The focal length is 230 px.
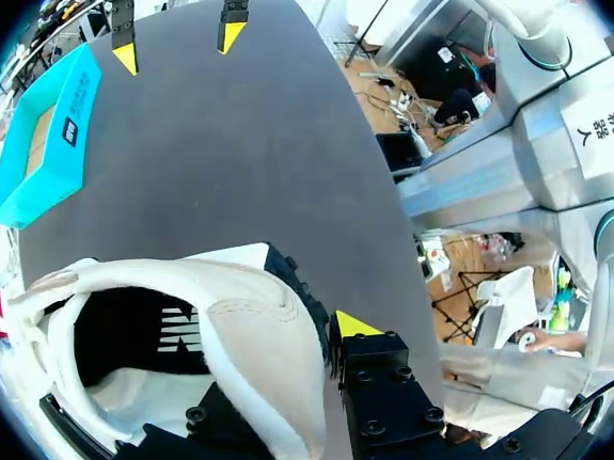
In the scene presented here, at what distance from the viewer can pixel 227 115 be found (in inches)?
15.07

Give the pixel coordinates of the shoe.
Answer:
(226, 321)

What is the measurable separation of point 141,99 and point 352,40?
1.99 metres

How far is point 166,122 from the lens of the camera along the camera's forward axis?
0.35 metres

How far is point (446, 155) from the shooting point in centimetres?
63.7

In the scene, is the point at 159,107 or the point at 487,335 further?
the point at 487,335

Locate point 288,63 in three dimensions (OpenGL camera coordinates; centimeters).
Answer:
(-4.8, 40.2, -43.7)

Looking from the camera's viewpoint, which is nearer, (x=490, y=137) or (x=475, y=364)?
(x=490, y=137)

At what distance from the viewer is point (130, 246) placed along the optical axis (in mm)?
305

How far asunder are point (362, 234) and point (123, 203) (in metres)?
0.46

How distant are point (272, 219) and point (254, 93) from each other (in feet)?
0.90

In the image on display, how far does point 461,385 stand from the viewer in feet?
2.02

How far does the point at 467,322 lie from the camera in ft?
3.41

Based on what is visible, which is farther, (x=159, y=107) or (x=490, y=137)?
(x=490, y=137)

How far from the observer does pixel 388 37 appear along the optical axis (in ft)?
4.16

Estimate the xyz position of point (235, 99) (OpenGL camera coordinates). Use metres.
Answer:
(-0.149, 0.265, -0.391)

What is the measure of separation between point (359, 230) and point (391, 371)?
0.36m

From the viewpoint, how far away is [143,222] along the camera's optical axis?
1.043 feet
